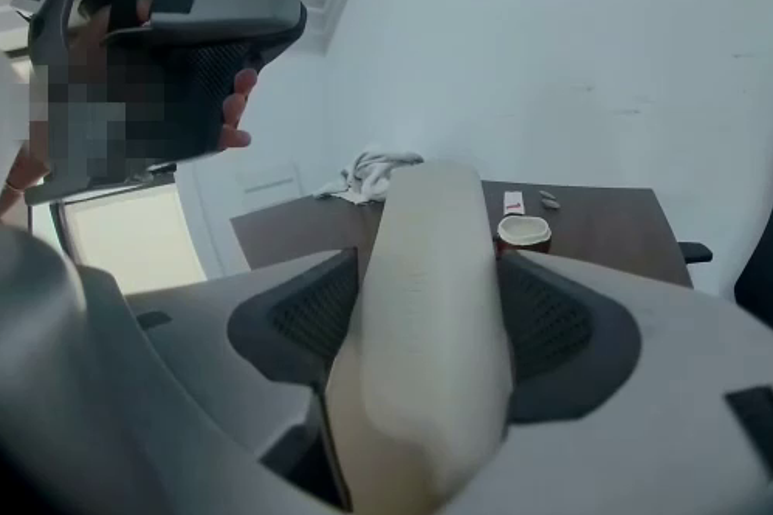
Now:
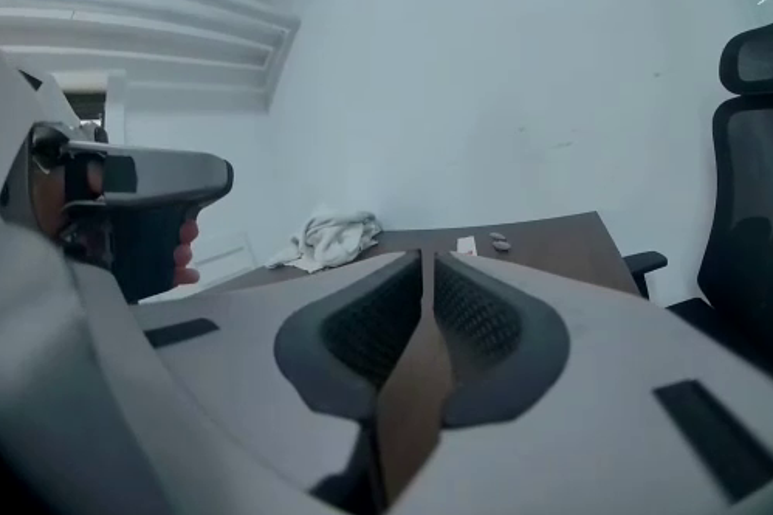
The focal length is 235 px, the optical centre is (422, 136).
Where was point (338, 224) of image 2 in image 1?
[388, 160]
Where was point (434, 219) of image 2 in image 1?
[482, 170]
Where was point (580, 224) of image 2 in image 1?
[634, 199]
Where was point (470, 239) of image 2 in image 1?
[517, 194]
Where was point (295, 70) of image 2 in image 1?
[355, 12]
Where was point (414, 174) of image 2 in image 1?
[468, 122]
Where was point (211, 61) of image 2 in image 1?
hidden
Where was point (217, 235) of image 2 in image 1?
[266, 166]
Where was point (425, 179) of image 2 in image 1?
[479, 128]
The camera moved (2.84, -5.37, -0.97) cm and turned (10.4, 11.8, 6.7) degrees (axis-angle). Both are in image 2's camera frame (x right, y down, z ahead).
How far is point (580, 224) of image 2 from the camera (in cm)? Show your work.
In image 1: (634, 199)
Lens distortion: too large to triangulate
Depth ≈ 63.0 cm
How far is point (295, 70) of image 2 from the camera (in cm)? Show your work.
In image 1: (355, 12)
Lens distortion: too large to triangulate
Depth ≈ 146.0 cm
